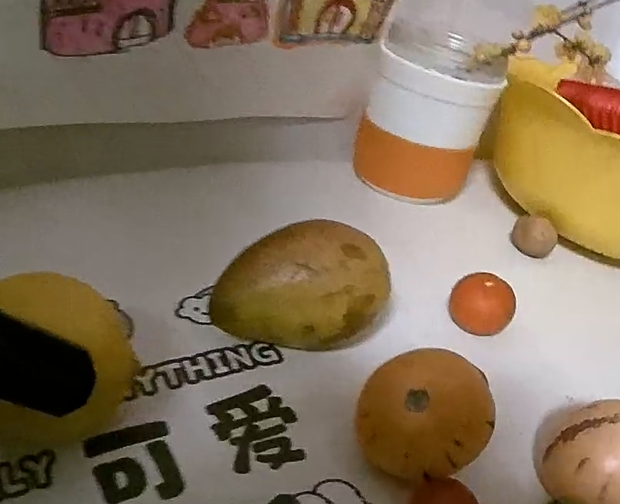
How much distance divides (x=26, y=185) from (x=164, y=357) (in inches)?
6.42

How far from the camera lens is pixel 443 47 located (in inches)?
13.57

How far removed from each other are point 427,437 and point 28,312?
13.2cm

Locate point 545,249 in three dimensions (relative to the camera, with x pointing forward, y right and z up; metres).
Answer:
(0.341, 0.147, 0.005)

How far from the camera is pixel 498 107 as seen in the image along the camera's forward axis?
1.357 feet

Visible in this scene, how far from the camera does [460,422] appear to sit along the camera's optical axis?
0.570 feet

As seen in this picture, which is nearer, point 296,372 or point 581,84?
point 296,372

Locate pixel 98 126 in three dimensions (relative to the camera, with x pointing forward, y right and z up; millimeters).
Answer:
(315, -124, 76)

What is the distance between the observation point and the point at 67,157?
12.41 inches

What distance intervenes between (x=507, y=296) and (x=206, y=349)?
0.466ft

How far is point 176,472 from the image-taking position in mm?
180

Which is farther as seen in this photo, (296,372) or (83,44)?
(83,44)

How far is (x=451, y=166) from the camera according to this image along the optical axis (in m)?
0.359

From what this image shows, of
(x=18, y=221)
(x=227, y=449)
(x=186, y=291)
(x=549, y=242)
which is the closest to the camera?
(x=227, y=449)

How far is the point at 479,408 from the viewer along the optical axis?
177 millimetres

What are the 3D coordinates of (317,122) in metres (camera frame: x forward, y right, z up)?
(0.390, 0.003, 0.089)

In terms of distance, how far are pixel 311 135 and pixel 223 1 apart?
0.123 meters

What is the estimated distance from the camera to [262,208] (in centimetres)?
33.3

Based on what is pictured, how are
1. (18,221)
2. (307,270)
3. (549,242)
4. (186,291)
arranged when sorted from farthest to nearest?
(549,242) → (18,221) → (186,291) → (307,270)

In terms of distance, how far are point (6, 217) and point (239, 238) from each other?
0.431ft

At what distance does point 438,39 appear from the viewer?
35.3 centimetres

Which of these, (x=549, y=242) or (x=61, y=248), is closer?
(x=61, y=248)

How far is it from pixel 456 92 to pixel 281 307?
0.609ft
